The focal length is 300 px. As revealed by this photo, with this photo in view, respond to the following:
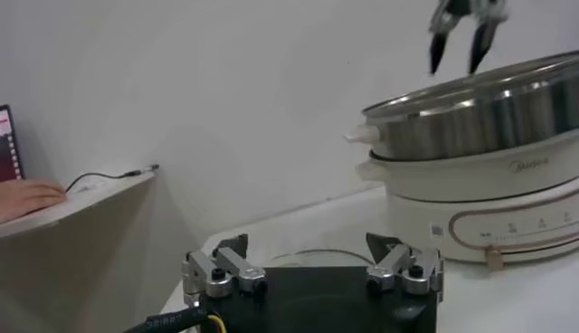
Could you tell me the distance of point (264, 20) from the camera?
2.320ft

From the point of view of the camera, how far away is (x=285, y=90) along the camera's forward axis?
73.9 cm

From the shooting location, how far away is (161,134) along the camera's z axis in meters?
0.767

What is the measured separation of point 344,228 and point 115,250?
0.655m

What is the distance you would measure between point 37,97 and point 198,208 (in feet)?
1.630

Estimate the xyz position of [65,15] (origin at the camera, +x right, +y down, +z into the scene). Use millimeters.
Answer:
(-549, -371, 712)

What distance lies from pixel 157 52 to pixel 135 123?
0.187 metres

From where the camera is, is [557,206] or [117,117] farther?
[117,117]

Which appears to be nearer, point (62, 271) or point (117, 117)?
point (117, 117)

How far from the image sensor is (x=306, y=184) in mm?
786

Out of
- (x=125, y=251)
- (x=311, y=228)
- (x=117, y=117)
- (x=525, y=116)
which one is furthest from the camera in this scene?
(x=125, y=251)

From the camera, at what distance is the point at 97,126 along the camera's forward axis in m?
0.766

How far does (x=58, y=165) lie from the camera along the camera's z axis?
788 millimetres

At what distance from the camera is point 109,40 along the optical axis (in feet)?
2.372

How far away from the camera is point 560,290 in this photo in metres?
0.303

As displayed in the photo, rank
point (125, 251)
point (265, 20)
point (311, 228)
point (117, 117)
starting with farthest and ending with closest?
point (125, 251) → point (117, 117) → point (265, 20) → point (311, 228)

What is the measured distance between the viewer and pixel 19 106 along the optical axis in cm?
75.9

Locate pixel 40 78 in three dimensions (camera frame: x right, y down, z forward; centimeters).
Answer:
(-63.8, -23.0, 74.4)

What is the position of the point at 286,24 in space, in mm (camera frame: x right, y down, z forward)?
(-14, -345, 709)

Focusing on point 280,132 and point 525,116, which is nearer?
point 525,116

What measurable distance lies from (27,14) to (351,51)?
0.787 meters

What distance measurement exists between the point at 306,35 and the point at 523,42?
523 millimetres

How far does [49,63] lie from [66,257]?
52.5 centimetres
